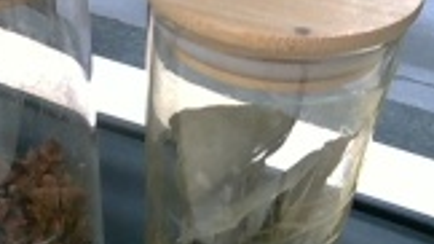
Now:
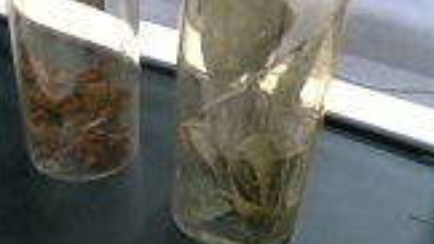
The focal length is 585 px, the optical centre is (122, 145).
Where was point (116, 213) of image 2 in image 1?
out of view
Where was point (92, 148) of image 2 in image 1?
out of view
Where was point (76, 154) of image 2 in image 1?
out of view
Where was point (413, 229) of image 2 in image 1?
out of view
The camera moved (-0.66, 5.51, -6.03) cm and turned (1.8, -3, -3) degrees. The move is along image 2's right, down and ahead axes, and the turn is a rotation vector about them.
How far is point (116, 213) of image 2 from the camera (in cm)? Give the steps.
Match in image 1: out of view, so can't triangulate
Estimated depth ≈ 30.0 cm
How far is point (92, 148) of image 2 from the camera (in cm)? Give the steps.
Match in image 1: out of view, so can't triangulate
Estimated depth ≈ 30.7 cm
